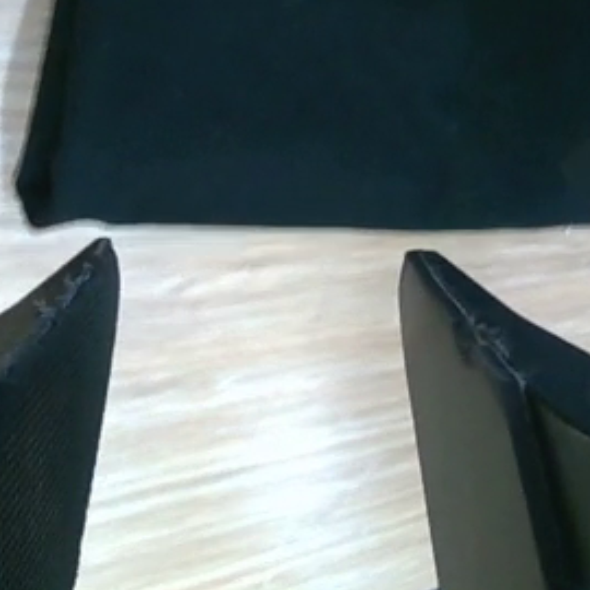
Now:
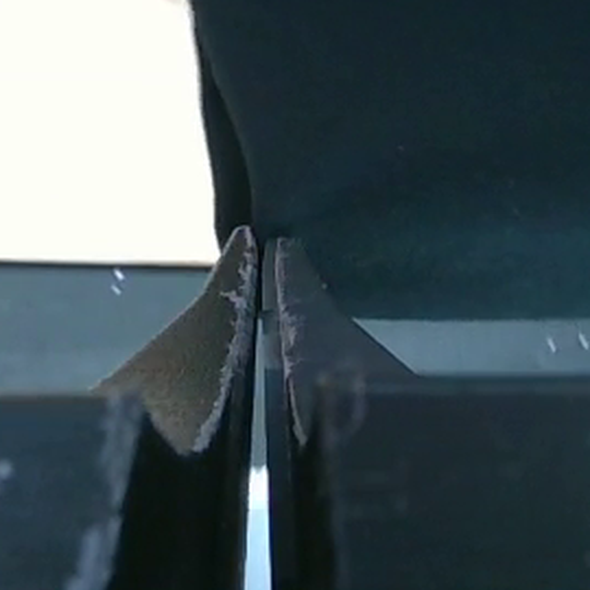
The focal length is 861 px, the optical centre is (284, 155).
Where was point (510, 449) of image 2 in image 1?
on the gripper
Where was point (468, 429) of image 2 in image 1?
on the gripper
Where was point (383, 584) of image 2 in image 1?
on the gripper
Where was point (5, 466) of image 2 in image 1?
on the gripper
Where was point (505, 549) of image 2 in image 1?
on the gripper
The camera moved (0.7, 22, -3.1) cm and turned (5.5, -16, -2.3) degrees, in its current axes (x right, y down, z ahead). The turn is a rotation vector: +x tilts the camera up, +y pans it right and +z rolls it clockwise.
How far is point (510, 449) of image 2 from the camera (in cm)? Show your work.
In image 1: it moves with the camera, so can't triangulate
Estimated depth ≈ 3.3 cm
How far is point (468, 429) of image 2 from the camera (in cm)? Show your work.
In image 1: it moves with the camera, so can't triangulate
Estimated depth ≈ 3.4 cm
